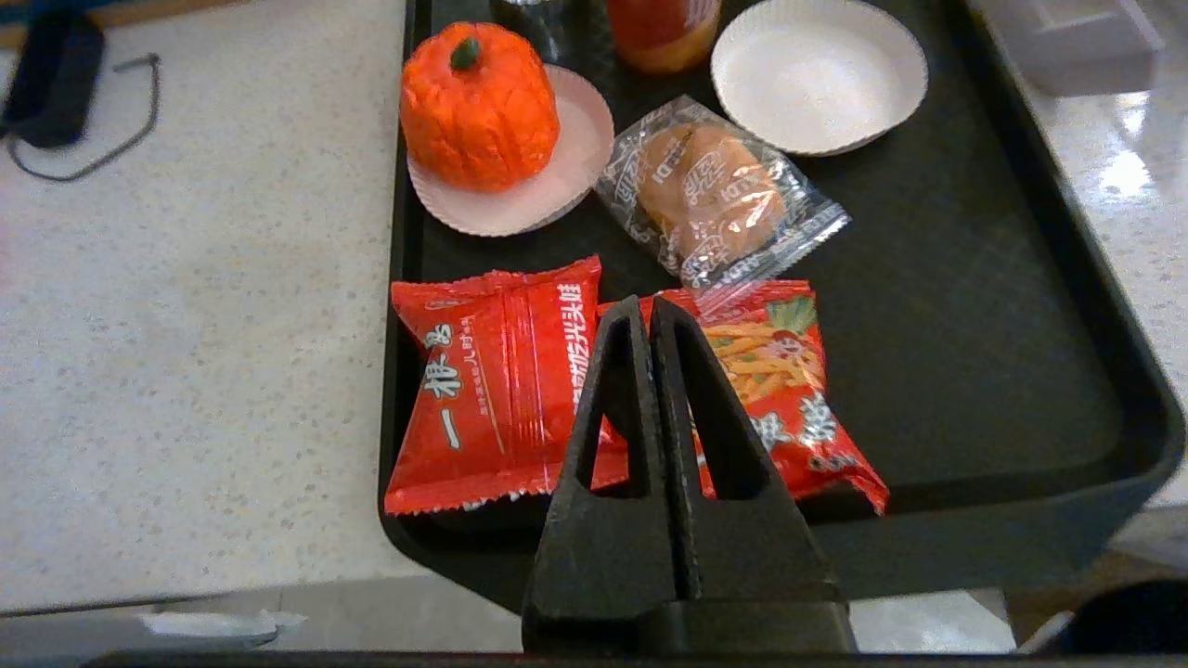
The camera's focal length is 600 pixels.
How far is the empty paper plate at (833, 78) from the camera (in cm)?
28.9
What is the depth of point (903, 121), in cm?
28.0
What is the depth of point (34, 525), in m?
0.266
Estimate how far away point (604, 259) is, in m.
0.282
